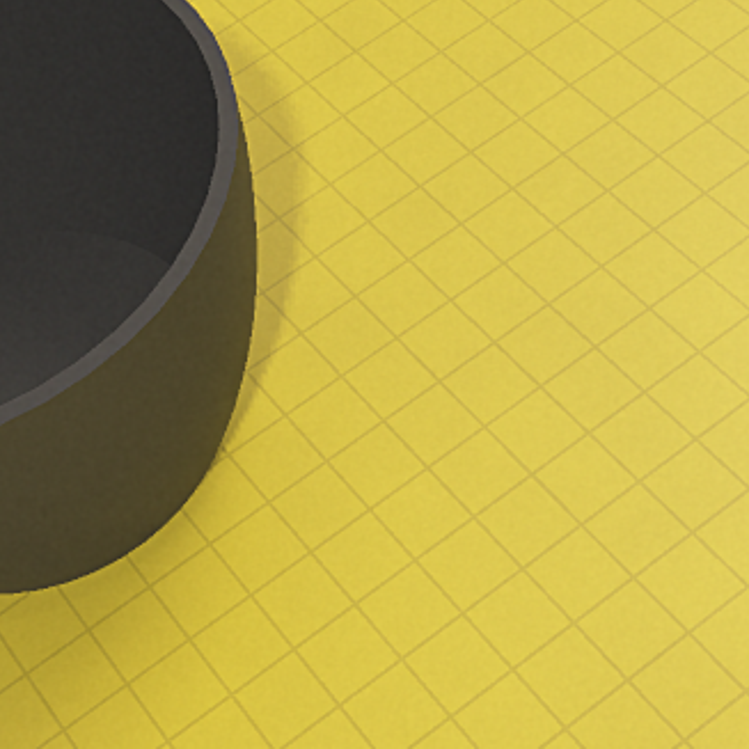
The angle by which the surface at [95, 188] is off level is 72 degrees.
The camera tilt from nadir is 34 degrees.
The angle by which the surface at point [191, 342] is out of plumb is 4 degrees.
